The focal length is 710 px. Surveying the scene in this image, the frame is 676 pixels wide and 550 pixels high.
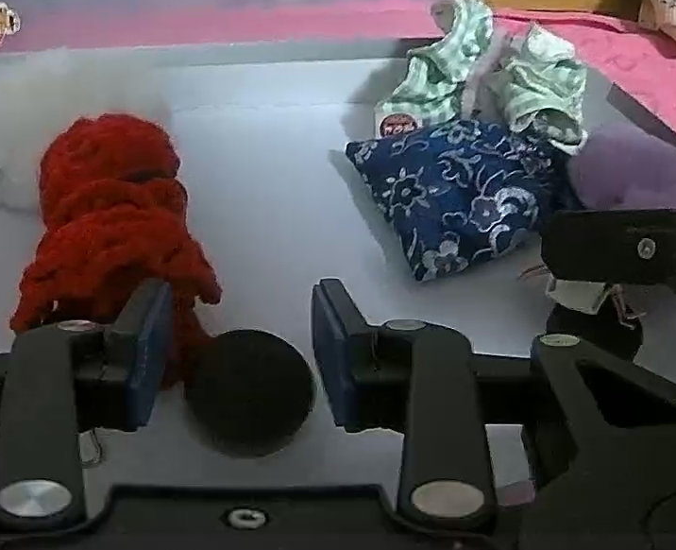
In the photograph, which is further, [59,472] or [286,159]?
[286,159]

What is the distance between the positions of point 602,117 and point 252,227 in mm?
186

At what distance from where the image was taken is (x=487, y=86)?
274 millimetres

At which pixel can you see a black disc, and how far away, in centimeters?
(248,403), 17.9 centimeters

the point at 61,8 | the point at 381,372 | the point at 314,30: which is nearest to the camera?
the point at 381,372

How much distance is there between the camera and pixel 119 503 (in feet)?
0.212

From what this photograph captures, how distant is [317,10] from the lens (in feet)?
1.328

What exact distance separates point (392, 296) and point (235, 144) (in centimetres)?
10.0

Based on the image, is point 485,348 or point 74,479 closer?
point 74,479

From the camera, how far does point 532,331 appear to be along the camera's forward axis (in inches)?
9.03

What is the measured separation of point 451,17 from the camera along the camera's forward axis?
0.280m

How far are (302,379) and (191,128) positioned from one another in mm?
144

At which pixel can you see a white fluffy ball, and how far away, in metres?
[21, 133], 0.230 metres

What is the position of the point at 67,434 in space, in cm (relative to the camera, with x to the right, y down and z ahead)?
(-2.9, 1.9, 7.3)

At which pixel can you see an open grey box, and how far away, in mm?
(276, 210), 259 mm

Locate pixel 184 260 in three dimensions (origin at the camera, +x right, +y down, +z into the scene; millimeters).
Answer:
(-40, -3, 184)

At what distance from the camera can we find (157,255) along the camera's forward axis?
0.583 ft

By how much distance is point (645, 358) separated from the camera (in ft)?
0.729

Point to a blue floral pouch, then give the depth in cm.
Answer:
(447,190), 24.8 cm

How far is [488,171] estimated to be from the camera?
0.810ft

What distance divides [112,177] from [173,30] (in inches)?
7.91
